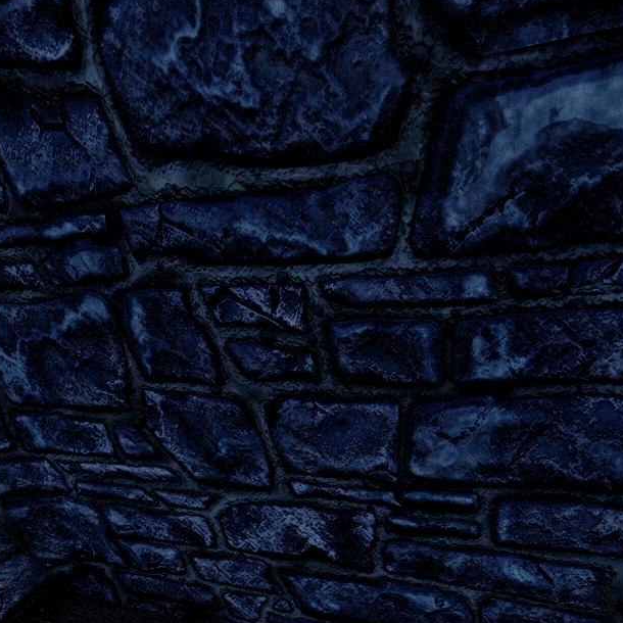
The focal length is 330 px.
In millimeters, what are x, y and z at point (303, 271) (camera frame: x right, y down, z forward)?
(-33, -186, 1501)

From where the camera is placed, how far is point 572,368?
139 cm

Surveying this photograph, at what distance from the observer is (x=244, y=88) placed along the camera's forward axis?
4.15 feet

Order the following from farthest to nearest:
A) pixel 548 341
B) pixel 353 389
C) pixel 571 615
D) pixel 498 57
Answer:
1. pixel 571 615
2. pixel 353 389
3. pixel 548 341
4. pixel 498 57

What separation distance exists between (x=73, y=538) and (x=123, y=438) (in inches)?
60.9

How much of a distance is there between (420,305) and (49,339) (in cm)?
219

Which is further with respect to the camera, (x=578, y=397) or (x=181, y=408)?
(x=181, y=408)

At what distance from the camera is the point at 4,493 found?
2.72 m

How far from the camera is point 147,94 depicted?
4.45ft

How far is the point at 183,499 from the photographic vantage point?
2.37 m

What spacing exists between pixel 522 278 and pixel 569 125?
21.5 inches

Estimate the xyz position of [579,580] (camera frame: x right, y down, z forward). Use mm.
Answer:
(1509, 1512, 1835)

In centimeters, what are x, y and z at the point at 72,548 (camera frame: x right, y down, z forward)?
(-214, 213, 301)

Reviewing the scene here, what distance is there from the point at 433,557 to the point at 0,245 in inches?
123

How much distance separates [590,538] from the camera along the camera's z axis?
1709 millimetres

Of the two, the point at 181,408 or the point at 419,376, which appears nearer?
the point at 419,376

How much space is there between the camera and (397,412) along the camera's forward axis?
66.1 inches

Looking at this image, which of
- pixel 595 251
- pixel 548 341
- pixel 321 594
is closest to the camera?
pixel 595 251

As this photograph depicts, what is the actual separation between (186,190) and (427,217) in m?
1.06

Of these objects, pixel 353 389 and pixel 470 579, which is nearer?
pixel 353 389

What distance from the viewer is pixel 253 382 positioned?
5.96 feet

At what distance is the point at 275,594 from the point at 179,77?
3386 millimetres

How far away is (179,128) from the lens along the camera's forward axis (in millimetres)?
1381
